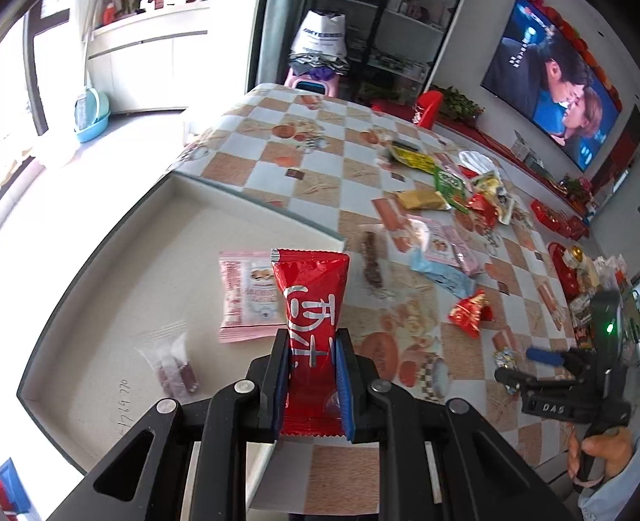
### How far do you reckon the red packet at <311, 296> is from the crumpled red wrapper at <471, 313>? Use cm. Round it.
22

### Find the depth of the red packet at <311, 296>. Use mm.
115

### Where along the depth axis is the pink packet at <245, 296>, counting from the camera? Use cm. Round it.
20

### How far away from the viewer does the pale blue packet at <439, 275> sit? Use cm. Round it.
28

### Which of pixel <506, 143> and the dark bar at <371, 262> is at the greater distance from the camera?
pixel <506, 143>

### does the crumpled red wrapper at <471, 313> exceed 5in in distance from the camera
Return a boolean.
True

